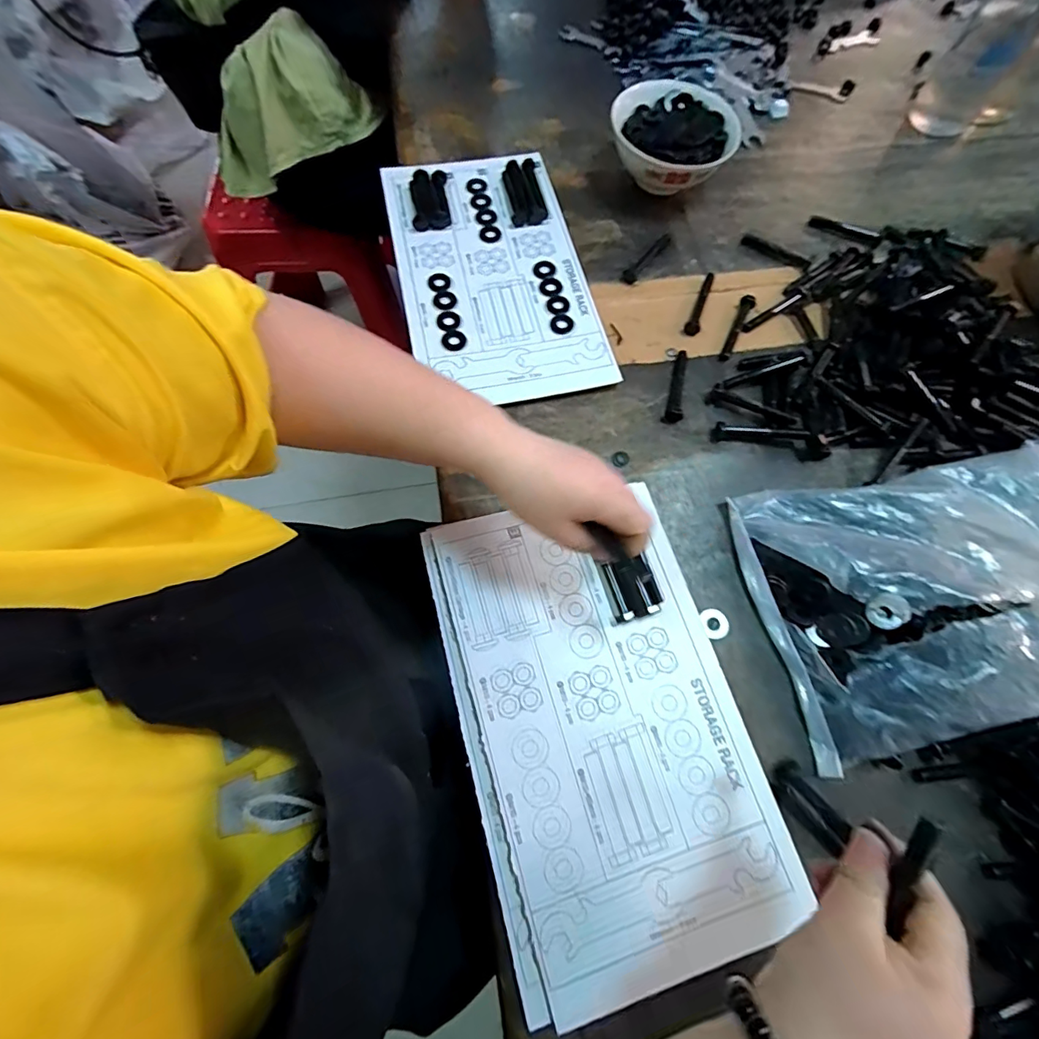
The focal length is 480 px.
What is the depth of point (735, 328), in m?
0.481
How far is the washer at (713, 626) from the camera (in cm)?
39.0
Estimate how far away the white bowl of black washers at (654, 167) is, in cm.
54.1
